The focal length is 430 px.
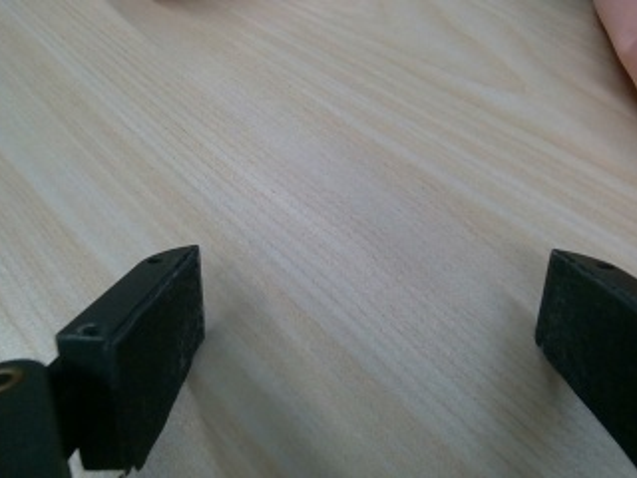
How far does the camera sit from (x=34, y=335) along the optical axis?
0.104 m

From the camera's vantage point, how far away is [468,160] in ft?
0.417

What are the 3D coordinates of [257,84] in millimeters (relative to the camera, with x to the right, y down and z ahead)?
(-20, -51, 144)

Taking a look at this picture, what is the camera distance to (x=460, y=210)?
11.9cm

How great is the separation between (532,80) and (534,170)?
0.038 metres

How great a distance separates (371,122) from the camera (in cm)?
13.5

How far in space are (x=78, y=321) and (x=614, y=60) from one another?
17.7 cm

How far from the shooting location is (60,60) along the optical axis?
152 mm

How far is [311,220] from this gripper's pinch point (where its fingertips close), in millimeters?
20

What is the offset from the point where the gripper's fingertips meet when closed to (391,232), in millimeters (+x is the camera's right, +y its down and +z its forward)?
(8, -10, 4)

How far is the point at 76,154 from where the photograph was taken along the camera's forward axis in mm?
131

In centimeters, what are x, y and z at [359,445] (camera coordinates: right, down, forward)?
(0.9, 4.4, 9.1)

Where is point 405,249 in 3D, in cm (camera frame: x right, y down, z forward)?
(2.3, 0.3, 11.3)

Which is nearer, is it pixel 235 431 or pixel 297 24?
pixel 235 431

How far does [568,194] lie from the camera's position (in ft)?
0.397

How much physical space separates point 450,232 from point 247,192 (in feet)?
0.188

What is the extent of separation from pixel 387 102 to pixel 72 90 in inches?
4.11

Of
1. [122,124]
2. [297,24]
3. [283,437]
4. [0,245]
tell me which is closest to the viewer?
[283,437]

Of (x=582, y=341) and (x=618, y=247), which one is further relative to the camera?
(x=618, y=247)

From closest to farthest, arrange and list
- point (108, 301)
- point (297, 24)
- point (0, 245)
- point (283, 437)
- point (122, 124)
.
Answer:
point (108, 301), point (283, 437), point (0, 245), point (122, 124), point (297, 24)

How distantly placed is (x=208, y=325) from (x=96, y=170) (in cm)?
6.2

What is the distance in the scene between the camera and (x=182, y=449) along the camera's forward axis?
0.092 metres

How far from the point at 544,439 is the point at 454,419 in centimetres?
1.9

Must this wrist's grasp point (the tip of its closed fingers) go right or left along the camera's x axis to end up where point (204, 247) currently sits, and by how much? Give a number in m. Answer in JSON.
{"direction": "left", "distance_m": 0.041}

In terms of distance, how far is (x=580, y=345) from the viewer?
0.077 m

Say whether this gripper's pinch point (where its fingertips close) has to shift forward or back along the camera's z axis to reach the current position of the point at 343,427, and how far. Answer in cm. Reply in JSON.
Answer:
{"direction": "back", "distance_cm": 1.9}

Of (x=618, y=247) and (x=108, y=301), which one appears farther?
(x=618, y=247)
